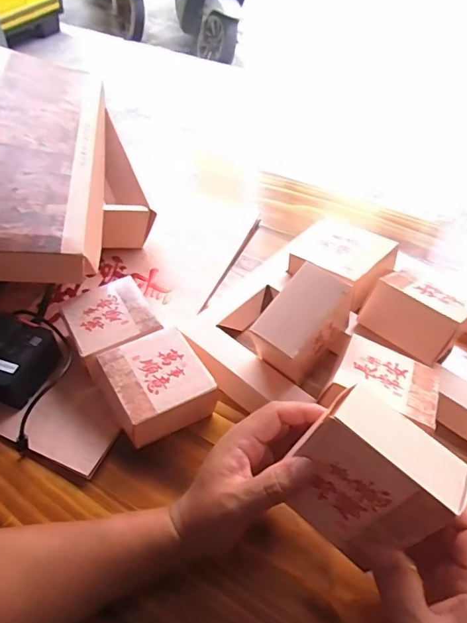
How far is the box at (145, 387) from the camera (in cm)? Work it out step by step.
Endpoints: (110, 408), (202, 362)
True size ≈ 9.7 cm
Size in pixels = √((202 − 110)² + (408 − 362)²) = 103 px
Focal length ≈ 450 px
Depth = focal length × true size ÷ size in pixels = 450 × 9.7 ÷ 103 = 42.4 cm
